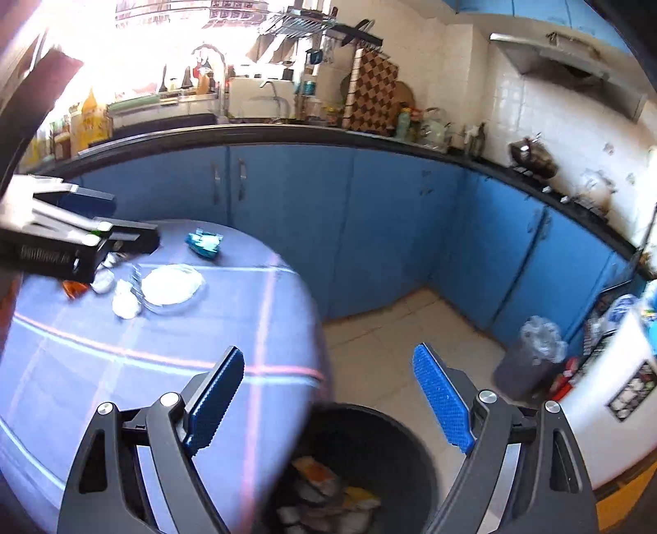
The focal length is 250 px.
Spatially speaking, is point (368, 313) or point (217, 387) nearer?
point (217, 387)

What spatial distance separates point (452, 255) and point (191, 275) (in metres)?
1.27

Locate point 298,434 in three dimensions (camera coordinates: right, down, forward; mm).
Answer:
(-24, 124, 173)

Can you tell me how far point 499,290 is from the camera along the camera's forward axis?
1025 mm

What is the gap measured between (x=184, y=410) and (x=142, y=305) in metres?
0.26

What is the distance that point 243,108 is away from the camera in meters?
0.80

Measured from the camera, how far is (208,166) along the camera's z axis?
504 millimetres

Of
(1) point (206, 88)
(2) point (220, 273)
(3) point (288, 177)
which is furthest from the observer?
(1) point (206, 88)

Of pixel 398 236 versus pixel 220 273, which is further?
pixel 398 236

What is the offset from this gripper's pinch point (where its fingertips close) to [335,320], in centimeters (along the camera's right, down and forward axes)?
(3.0, 15.3, 100.8)

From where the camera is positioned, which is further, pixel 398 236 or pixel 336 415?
pixel 398 236

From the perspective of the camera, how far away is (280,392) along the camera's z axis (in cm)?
19.9

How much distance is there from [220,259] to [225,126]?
1.273 ft

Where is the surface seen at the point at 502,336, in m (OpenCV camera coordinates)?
(0.899, 0.298, 1.056)

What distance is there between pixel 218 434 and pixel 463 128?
1.76 metres

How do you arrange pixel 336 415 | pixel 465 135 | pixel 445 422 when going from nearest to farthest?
pixel 445 422 → pixel 336 415 → pixel 465 135

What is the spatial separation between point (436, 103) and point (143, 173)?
163.4 centimetres

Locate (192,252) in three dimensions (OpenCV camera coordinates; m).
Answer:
(-0.218, -0.042, 0.361)

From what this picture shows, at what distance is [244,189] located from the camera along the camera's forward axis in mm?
588

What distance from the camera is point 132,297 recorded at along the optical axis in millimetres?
255

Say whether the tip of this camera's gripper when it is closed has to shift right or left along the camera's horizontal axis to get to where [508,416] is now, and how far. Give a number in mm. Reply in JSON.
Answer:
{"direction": "right", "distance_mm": 56}

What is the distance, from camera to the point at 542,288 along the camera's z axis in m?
0.83

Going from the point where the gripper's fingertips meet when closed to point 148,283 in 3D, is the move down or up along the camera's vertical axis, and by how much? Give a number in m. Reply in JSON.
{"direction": "up", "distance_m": 0.031}

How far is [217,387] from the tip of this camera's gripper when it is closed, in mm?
63

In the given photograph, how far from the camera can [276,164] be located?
59.7 cm

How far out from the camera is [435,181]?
945mm

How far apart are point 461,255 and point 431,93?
42.47 inches
